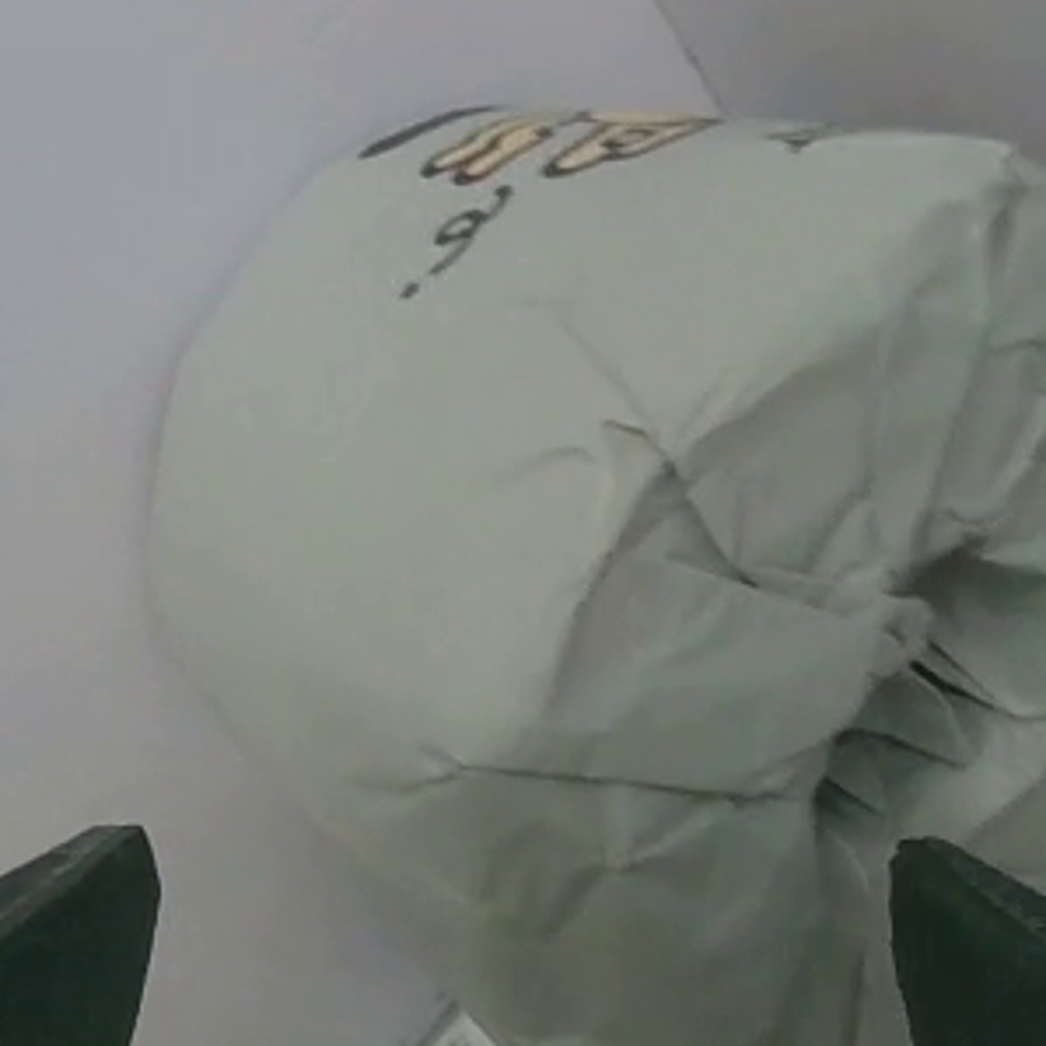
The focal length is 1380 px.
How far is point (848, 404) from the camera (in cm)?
12.2
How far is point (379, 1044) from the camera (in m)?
0.273
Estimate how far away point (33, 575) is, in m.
0.204
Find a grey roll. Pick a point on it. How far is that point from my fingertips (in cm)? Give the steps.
Where the fingertips would meet: at (519, 864), depth ≈ 14.9 cm
Grey roll: at (666, 582), depth ≈ 12.1 cm
Forward = object depth − fingertip depth = 12.1 − 14.9 = -2.8 cm
Right of the fingertips ≈ 1.3 cm
Down from the fingertips ≈ -2.8 cm
Total distance = √(forward² + right² + down²) = √((-2.8)² + 1.3² + (-2.8)²) = 4.2 cm
